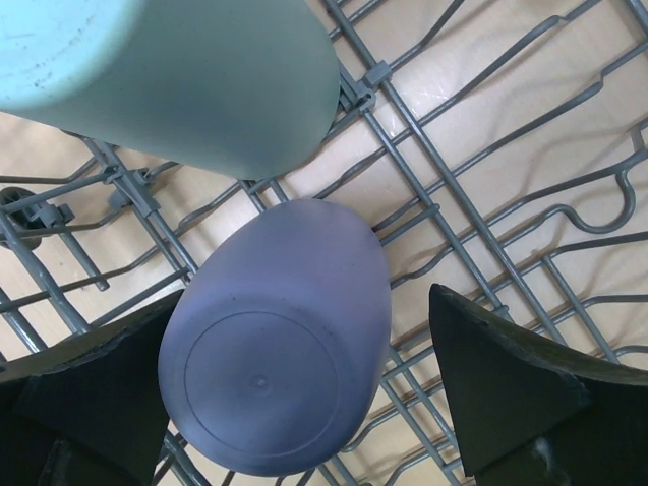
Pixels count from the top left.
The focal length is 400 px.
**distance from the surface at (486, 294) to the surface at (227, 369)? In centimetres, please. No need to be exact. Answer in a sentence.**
It's about 14 centimetres.

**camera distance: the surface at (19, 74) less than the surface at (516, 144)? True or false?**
true

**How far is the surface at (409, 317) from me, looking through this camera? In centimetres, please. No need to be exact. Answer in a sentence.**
That's 20 centimetres.

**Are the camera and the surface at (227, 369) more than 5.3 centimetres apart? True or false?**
true

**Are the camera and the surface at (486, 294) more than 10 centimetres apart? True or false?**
true

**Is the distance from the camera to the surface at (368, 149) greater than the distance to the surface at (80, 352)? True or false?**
true

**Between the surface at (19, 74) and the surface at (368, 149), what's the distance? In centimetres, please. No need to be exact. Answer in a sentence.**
My estimate is 15 centimetres.

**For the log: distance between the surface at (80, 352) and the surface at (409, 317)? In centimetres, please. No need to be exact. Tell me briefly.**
Somewhere around 15 centimetres.

